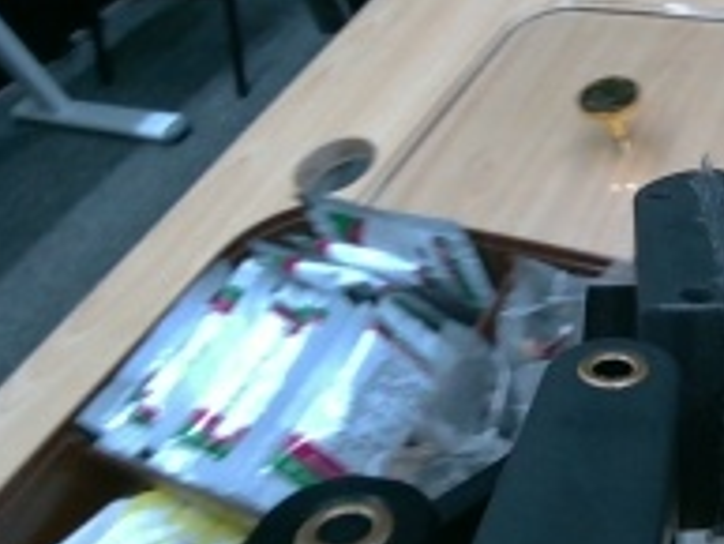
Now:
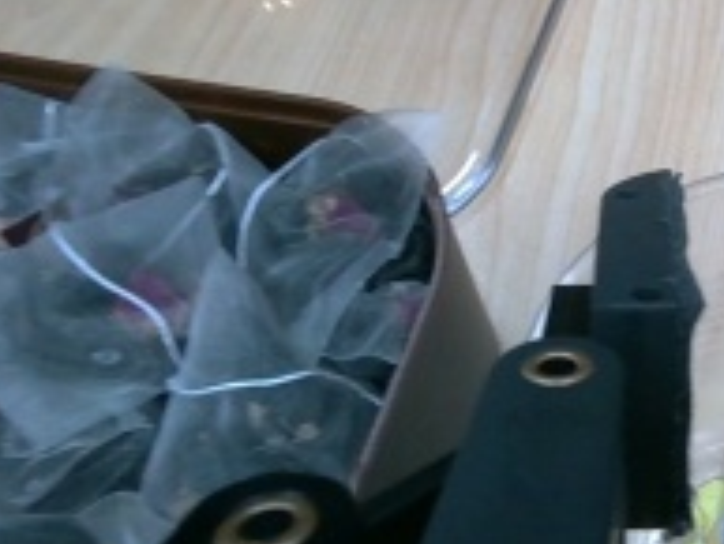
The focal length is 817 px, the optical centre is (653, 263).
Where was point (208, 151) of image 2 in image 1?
hidden
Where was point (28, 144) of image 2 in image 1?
[551, 298]
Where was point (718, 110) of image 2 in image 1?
out of view
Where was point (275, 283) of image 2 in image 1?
hidden
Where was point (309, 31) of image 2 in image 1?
hidden
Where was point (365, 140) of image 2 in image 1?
out of view
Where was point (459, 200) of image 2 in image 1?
out of view
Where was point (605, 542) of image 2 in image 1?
on the gripper
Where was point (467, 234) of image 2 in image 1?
out of view
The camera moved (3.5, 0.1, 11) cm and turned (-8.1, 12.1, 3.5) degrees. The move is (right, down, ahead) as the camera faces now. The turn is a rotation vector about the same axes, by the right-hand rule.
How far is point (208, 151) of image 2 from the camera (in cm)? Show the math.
Same point in image 1: hidden, so can't triangulate
Estimated depth ≈ 16.3 cm
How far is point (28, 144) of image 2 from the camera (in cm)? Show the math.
Same point in image 1: (551, 298)
Lens distortion: too large to triangulate
Estimated depth ≈ 17.3 cm
